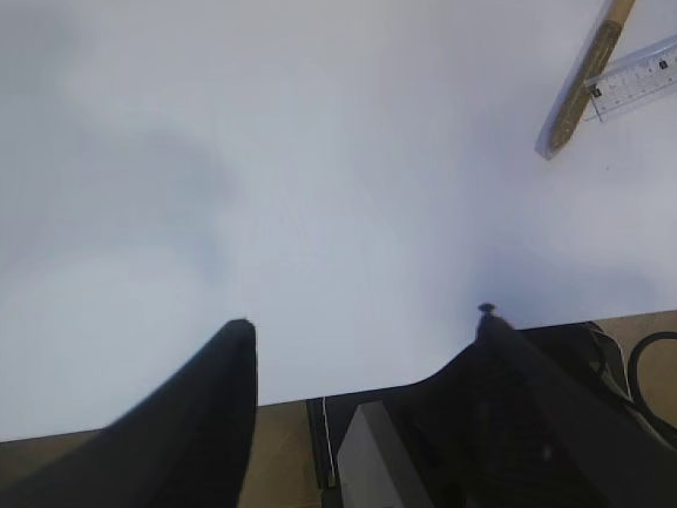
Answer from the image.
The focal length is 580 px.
how much further does the gripper need to advance to be level with the ruler located at 663,68
(Unit: inches) Answer: About 11.8 inches
Give the horizontal offset in the image from the fingertips to the ruler located at 663,68. (Unit: inches) Answer: Right: 8.0 inches
